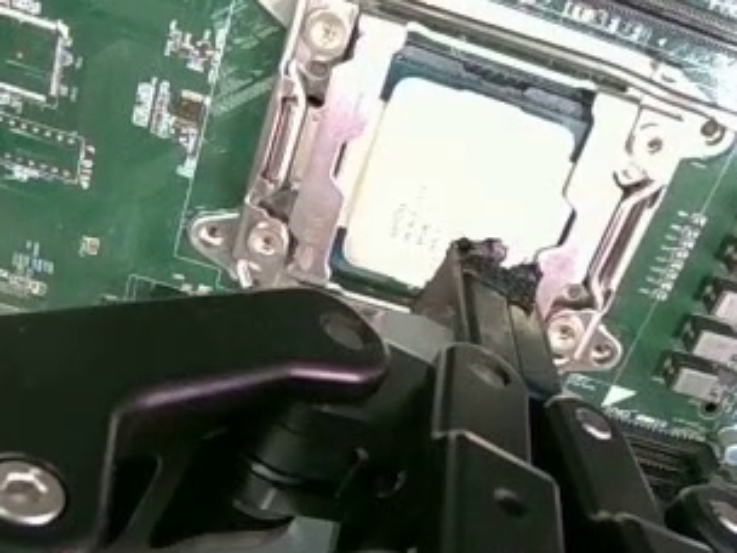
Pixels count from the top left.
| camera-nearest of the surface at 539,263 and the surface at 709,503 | surface at 709,503 |
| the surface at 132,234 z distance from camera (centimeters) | 21.8 |
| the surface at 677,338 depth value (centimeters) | 22.2 |
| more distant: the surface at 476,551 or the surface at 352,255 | surface at 352,255 |
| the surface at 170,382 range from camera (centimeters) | 9.0 |
